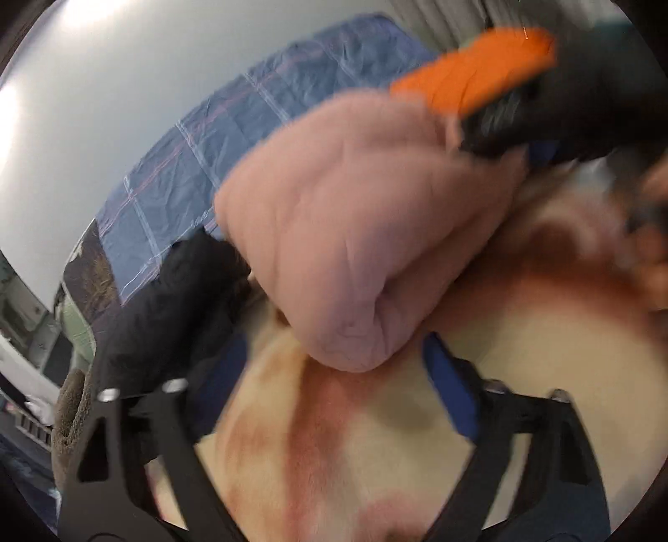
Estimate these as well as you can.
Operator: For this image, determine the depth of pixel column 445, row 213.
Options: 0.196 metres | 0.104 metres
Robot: 0.104 metres
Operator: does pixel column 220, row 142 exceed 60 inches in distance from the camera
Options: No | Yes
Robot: No
